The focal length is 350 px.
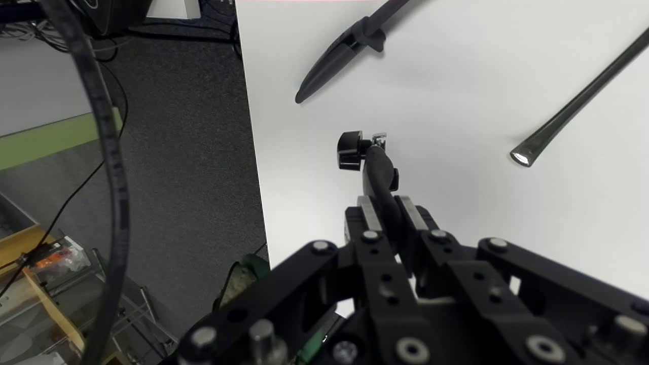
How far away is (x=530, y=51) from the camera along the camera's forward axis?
272 millimetres

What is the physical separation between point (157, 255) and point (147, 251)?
0.596 feet

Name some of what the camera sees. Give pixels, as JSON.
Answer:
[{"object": "can opener", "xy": [378, 170]}]

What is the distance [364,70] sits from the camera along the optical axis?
1.194 ft

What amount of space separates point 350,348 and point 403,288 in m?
0.022

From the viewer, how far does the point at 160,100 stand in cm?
201.3

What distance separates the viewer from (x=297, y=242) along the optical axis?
22.27 inches

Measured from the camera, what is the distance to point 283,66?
1.403ft

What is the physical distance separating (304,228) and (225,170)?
1483mm

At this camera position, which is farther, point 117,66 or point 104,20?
point 117,66

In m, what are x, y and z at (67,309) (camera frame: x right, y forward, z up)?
(-2.730, 3.770, -1.391)

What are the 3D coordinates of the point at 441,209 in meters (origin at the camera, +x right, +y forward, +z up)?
(0.134, 0.380, -0.030)

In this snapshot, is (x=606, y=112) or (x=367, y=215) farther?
(x=606, y=112)

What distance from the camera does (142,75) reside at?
2019 mm

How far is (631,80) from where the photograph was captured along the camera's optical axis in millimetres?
245

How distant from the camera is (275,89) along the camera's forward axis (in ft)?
1.484

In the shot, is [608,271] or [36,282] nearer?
[608,271]

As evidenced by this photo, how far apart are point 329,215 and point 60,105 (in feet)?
7.989
